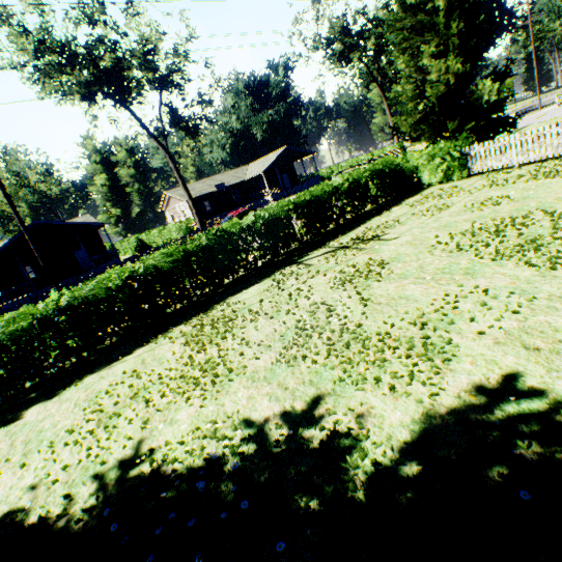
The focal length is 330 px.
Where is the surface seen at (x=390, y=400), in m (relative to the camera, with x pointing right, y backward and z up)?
(1.36, -4.21, -1.49)

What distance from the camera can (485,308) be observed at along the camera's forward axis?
5417 millimetres

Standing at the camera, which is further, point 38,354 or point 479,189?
point 479,189

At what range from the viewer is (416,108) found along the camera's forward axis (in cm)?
1982

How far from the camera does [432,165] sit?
16.4 metres

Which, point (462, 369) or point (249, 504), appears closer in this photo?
point (249, 504)

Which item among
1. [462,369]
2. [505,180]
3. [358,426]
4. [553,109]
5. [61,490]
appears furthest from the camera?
[553,109]

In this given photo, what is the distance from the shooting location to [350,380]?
4.83 m

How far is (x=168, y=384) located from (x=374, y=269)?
555cm

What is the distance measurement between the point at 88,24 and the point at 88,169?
2064 inches

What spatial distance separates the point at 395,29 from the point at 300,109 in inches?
1725

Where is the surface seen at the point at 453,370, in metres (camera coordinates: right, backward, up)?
(2.20, -4.35, -1.15)

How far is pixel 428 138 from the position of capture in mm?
20567

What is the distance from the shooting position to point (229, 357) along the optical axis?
22.2 feet

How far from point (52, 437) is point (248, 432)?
4313 millimetres

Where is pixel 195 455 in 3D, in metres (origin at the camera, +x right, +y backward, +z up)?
(-1.14, -4.39, -2.32)

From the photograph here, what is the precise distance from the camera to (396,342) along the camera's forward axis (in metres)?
5.33

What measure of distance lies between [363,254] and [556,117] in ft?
90.5

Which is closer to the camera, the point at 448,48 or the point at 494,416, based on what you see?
the point at 494,416

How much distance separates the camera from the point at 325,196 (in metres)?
14.3

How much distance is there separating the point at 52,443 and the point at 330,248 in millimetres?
9696

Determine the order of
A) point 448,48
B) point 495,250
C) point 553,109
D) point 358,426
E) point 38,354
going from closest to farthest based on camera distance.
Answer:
point 358,426
point 495,250
point 38,354
point 448,48
point 553,109

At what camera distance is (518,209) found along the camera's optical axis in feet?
30.5
